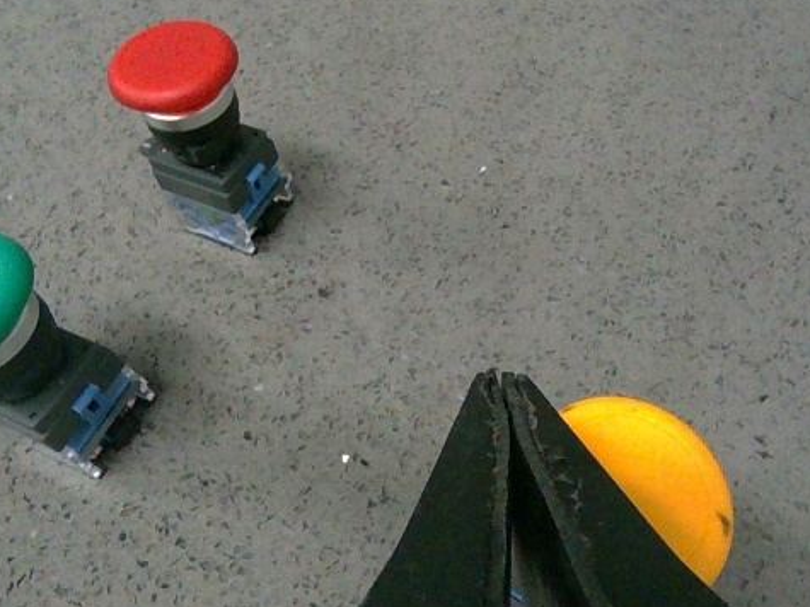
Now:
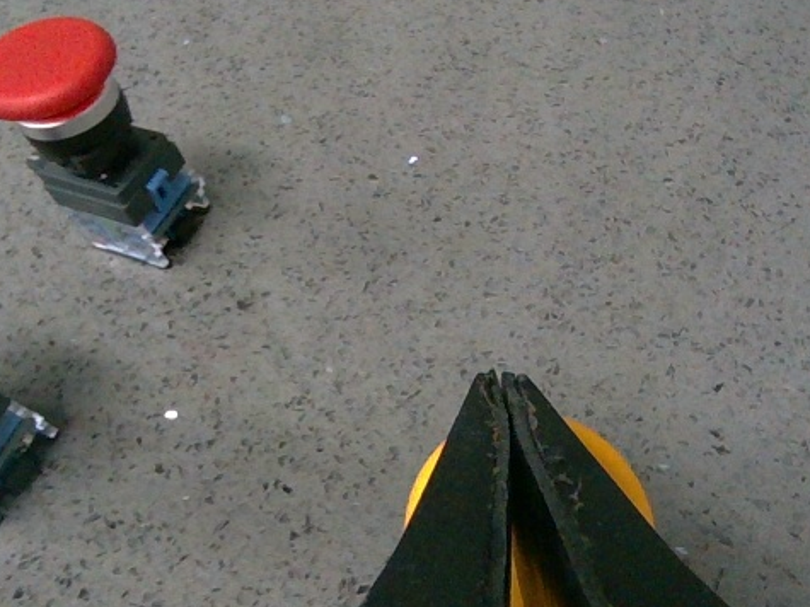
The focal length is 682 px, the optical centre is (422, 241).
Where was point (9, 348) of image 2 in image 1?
[108, 318]
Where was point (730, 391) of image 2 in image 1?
[774, 402]
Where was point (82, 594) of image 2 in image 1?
[179, 542]
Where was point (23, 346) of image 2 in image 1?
[120, 317]
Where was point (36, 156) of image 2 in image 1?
[149, 144]
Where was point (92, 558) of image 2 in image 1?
[187, 511]
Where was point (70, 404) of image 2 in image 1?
[165, 373]
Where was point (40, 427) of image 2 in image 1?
[142, 390]
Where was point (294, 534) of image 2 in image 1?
[371, 503]
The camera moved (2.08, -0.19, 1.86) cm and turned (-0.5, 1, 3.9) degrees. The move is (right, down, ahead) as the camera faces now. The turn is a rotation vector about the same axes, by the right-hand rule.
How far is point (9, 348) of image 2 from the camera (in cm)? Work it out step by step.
Match in image 1: (108, 318)
Lens distortion: small
Without the rotation = (108, 318) rotated by (0.5, -1, -3.9) degrees = (100, 334)
Disparity in x = 100 − 9 = 91 px
Pixels from centre = 100 − 422 = -322 px
Depth = (focal length × move right − pixels from centre × move ahead) ÷ disparity = (682 × 2.08 − (-322) × 1.86) ÷ 91 = (1418.56 − (-598.92)) ÷ 91 = 2017.48 ÷ 91 = 22.2 cm
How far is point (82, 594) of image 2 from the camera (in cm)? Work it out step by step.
Match in image 1: (179, 542)
Lens distortion: small
Without the rotation = (179, 542) rotated by (0.5, -1, -3.9) degrees = (187, 553)
Disparity in x = 187 − 82 = 105 px
Pixels from centre = 187 − 422 = -235 px
Depth = (focal length × move right − pixels from centre × move ahead) ÷ disparity = (682 × 2.08 − (-235) × 1.86) ÷ 105 = (1418.56 − (-437.1)) ÷ 105 = 1855.66 ÷ 105 = 17.7 cm
